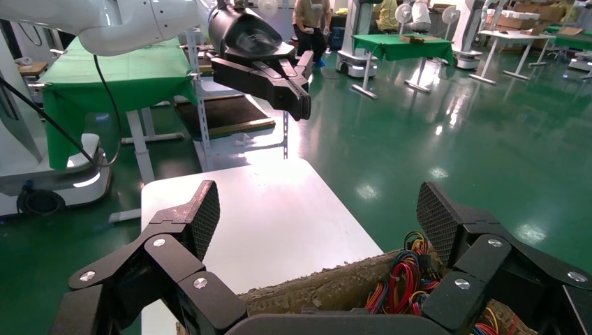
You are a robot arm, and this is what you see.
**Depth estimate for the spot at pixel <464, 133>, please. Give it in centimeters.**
260.0 centimeters

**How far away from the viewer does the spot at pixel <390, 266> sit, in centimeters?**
42.7 centimeters

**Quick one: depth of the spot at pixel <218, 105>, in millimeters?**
1935 millimeters

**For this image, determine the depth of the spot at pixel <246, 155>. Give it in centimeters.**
175.1 centimeters

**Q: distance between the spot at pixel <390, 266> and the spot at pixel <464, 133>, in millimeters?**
2572 millimeters

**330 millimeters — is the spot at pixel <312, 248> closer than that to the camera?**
Nope

